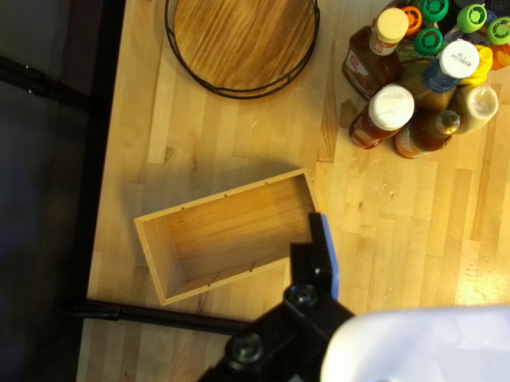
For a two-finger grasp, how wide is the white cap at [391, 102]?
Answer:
Approximately 5.8 cm.
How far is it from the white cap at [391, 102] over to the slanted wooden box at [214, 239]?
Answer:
Approximately 34.4 cm.
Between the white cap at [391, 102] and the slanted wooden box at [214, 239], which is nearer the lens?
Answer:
The white cap.
